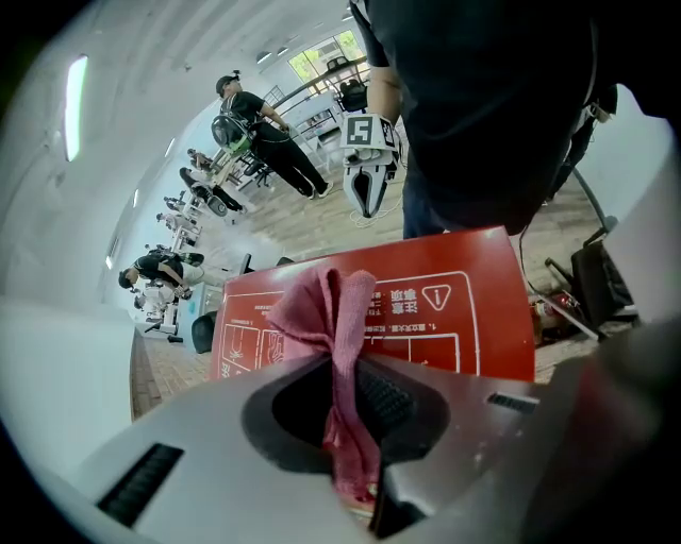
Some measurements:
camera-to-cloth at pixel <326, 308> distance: 10.6 cm
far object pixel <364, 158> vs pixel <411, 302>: pixel <364, 158>
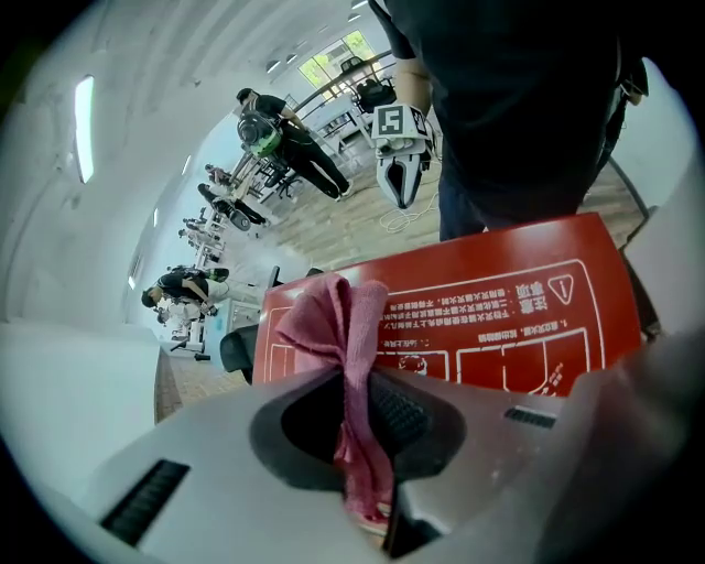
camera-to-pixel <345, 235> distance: 192.5 cm
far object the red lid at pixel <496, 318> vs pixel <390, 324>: pixel <390, 324>
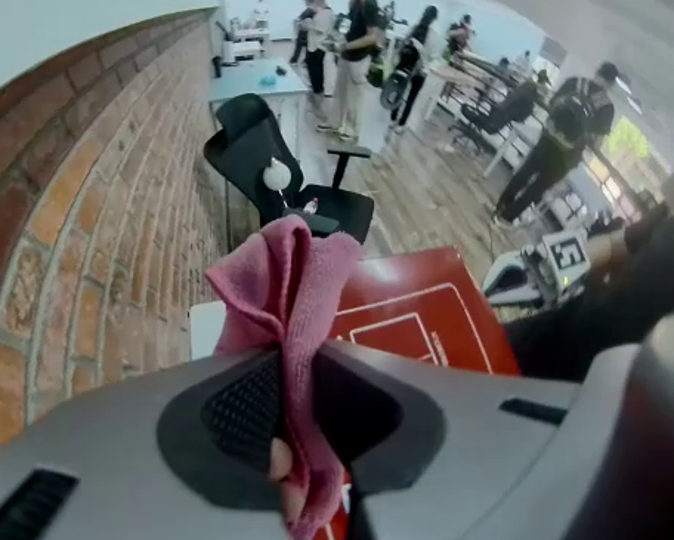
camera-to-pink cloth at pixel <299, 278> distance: 10.1 cm
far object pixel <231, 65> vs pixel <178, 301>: pixel <231, 65>
